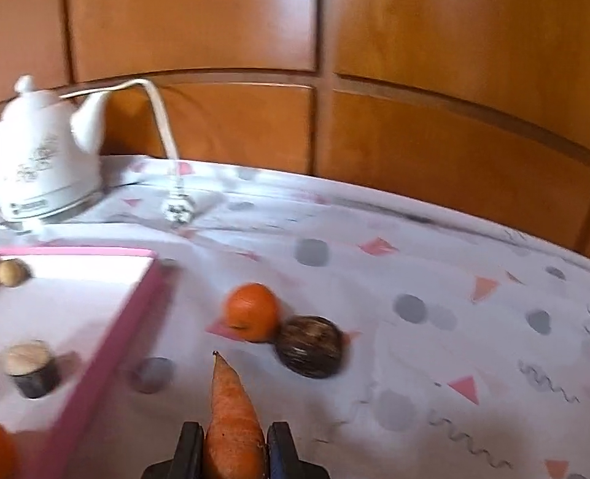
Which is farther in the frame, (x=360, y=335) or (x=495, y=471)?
(x=360, y=335)

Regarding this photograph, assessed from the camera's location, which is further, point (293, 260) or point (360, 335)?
point (293, 260)

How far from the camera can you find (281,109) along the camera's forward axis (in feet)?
1.497

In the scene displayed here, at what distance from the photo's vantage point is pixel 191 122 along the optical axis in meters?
0.486

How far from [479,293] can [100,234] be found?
0.364m

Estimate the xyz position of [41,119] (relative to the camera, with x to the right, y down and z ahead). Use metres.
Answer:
(-0.284, -0.162, 0.361)

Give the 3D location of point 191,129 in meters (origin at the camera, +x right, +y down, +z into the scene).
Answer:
(-0.133, -0.156, 0.490)

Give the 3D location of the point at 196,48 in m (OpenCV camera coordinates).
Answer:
(-0.112, -0.255, 0.436)

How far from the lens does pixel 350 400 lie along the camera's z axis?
0.708ft

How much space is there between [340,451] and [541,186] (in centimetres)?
41.4

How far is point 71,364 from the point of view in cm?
20.5

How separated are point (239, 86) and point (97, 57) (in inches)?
8.90

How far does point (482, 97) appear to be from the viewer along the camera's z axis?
15.19 inches

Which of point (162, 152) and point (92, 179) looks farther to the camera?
point (162, 152)

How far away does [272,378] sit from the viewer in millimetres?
222

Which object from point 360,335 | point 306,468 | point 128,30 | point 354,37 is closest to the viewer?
point 306,468

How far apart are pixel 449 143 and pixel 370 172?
10.8 cm

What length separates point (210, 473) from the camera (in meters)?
0.088

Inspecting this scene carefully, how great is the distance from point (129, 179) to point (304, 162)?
23.9 cm

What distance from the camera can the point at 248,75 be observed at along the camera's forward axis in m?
0.447

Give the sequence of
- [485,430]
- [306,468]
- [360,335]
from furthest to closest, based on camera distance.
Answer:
[360,335], [485,430], [306,468]

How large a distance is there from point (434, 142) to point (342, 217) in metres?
0.151

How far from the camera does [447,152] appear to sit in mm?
428
